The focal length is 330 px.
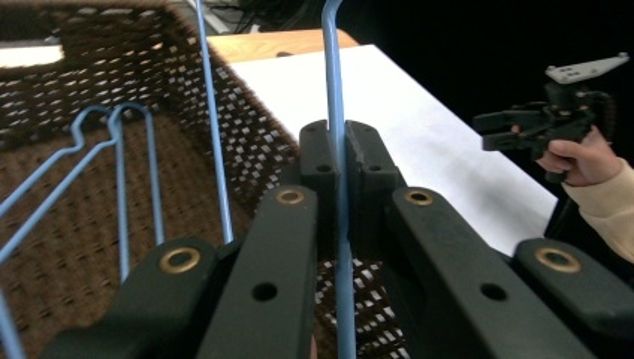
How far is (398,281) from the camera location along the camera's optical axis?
0.078m

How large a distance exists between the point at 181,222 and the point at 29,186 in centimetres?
11.0

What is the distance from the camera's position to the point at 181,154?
0.336m

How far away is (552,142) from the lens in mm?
415

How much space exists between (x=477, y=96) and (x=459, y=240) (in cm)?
122.9

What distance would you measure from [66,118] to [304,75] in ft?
1.130

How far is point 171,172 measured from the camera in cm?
31.9

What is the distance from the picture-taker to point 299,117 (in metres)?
0.467

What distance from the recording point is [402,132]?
55.3cm

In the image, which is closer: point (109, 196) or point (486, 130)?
point (109, 196)

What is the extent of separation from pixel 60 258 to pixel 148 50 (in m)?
0.200

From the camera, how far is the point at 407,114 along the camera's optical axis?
1.970ft

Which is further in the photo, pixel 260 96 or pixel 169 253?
pixel 260 96

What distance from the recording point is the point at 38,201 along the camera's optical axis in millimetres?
255

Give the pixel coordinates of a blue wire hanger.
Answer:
[334, 127]

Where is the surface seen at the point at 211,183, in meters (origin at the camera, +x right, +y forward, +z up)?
(-0.107, 0.329, -0.004)

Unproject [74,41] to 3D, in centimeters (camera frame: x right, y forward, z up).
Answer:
(-19.7, 26.1, 11.2)

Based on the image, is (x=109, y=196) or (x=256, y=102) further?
(x=109, y=196)
